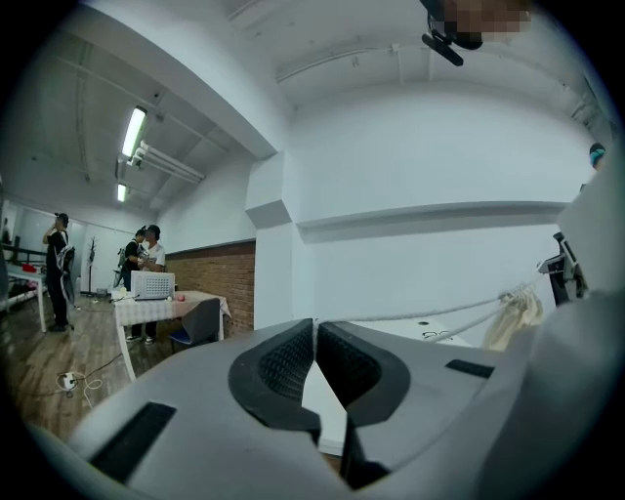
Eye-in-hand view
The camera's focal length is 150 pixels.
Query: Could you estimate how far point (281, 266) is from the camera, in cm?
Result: Its depth is about 119.5 cm.
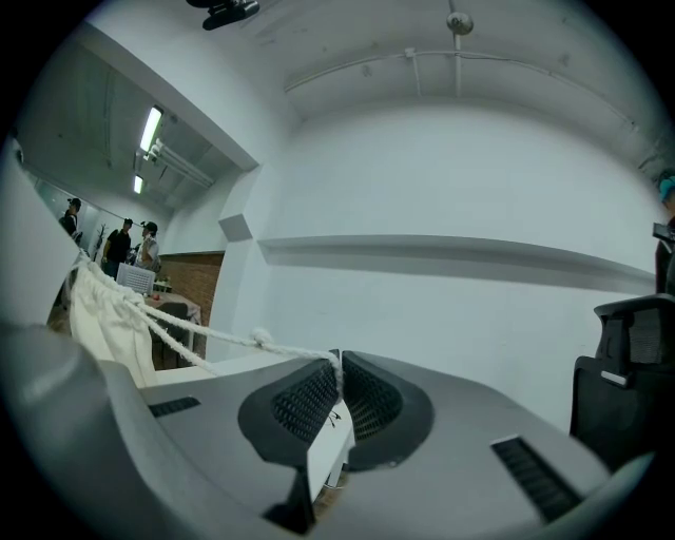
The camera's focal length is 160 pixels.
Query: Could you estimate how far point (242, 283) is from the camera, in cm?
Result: Its depth is about 107.8 cm.
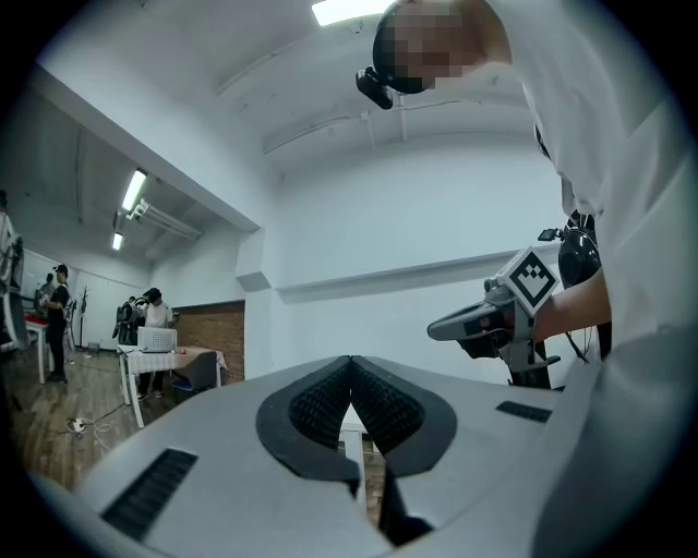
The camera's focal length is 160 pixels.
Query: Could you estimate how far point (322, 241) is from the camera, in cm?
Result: Its depth is about 163.7 cm.
